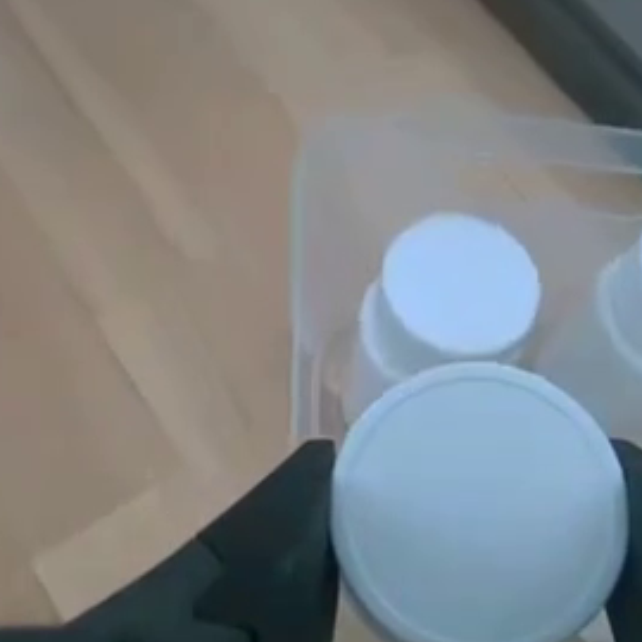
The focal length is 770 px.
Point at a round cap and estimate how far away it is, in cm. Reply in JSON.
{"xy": [481, 488], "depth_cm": 8.8}
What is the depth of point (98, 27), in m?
0.274
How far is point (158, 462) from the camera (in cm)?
21.6
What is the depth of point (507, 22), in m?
0.304
